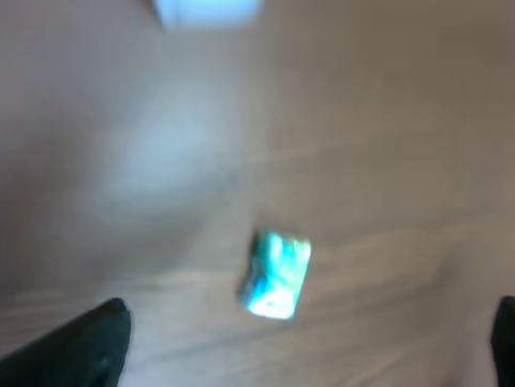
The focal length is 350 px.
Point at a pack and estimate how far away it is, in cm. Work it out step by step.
Pixel: (276, 275)
Edges: (262, 317), (285, 234)
Size in pixels = sqrt((285 - 262)^2 + (317 - 234)^2) = 86 px
Physical size ≈ 8.0 cm
Depth = focal length * physical size / size in pixels = 350 * 8.0 / 86 = 32.6 cm
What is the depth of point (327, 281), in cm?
38.6
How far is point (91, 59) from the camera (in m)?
0.266
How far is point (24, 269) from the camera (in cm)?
25.5
